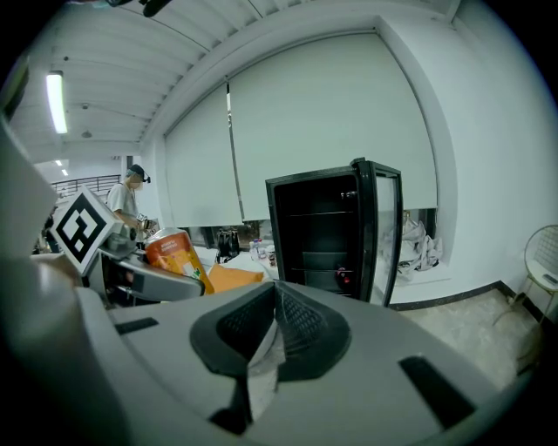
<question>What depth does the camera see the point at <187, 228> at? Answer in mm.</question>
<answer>2025 mm.</answer>
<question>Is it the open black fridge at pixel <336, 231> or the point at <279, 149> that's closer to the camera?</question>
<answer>The open black fridge at pixel <336, 231>.</answer>
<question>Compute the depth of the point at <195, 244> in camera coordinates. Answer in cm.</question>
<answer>198.2 cm.</answer>
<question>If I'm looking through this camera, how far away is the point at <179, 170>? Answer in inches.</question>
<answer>67.4 in.</answer>
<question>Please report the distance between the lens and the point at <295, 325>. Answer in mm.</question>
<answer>80 mm.</answer>
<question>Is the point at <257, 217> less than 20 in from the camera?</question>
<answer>No.</answer>
